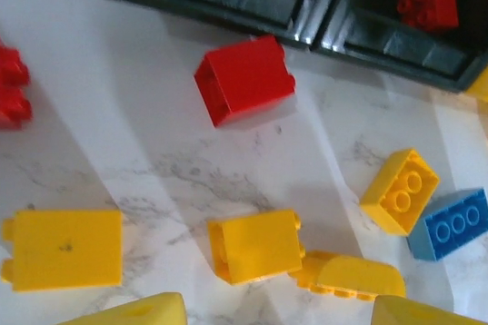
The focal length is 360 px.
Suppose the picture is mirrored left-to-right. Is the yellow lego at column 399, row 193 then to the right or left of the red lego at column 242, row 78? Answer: Left.
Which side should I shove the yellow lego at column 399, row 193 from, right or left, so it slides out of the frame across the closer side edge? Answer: Left.
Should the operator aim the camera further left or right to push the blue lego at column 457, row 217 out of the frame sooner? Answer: Left.
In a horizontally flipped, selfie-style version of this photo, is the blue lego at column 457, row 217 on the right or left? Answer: Left.
